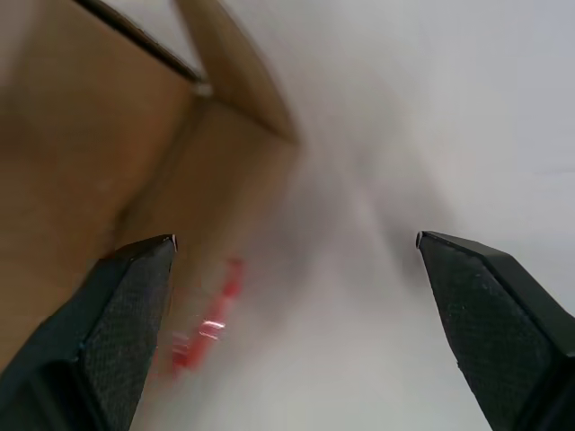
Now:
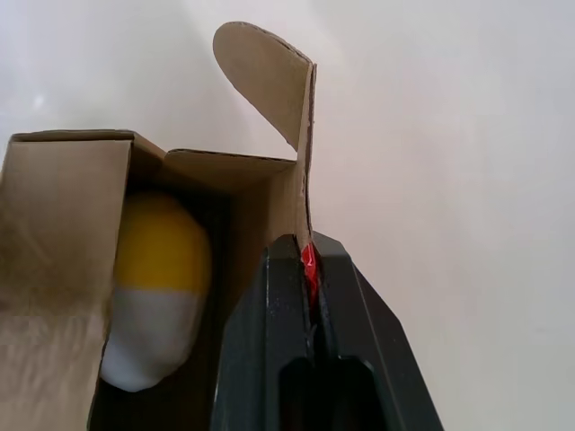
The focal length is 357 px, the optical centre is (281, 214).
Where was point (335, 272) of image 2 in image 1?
on the gripper
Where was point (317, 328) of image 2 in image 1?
on the gripper
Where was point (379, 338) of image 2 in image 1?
on the gripper
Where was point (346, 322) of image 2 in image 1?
on the gripper
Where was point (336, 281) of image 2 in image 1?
on the gripper
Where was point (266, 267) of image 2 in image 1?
on the gripper
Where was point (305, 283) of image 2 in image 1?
on the gripper
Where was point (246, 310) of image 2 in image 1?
on the gripper
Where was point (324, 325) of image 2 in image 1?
on the gripper
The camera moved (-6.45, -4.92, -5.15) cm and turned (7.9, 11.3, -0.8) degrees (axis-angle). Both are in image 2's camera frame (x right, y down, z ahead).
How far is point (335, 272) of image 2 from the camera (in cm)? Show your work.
Match in image 1: it moves with the camera, so can't triangulate
Estimated depth: about 6.9 cm
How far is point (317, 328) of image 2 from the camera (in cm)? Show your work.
Match in image 1: it moves with the camera, so can't triangulate
Estimated depth: about 6.4 cm
